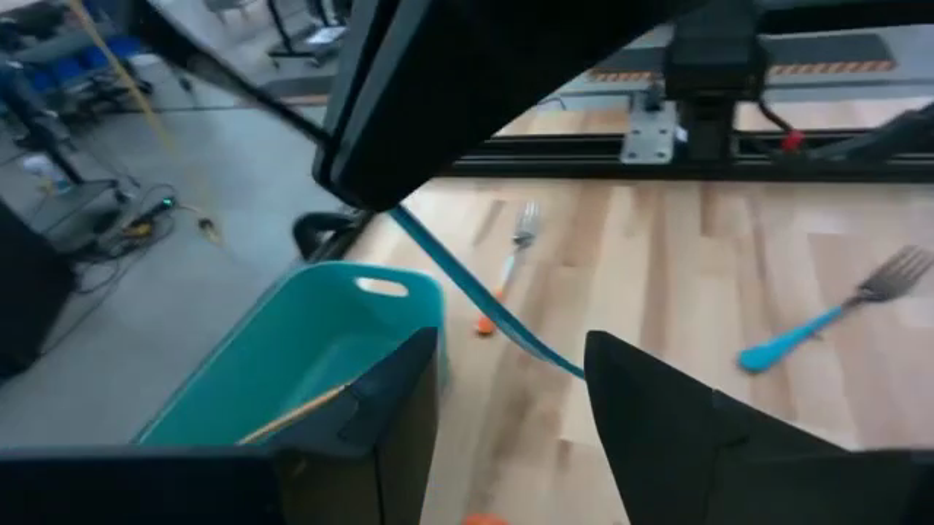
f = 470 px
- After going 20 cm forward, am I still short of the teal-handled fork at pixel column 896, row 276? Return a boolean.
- True
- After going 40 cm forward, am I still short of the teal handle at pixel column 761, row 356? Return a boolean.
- False
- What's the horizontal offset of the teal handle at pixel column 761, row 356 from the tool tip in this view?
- Something like 0.197 m to the right.
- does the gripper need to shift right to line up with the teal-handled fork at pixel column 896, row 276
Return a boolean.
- True
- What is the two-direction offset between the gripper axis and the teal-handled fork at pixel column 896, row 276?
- You'd move 0.323 m to the right and 0.076 m down.
